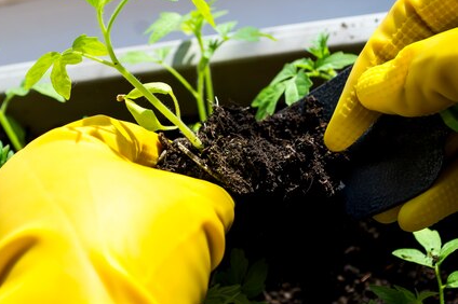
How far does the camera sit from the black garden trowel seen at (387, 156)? Around 491mm.
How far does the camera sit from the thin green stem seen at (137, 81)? Around 486mm.
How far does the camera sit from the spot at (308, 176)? Around 495mm.
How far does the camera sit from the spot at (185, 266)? Around 423mm.
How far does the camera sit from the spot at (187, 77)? Around 615mm.
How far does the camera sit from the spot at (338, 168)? Around 508mm.
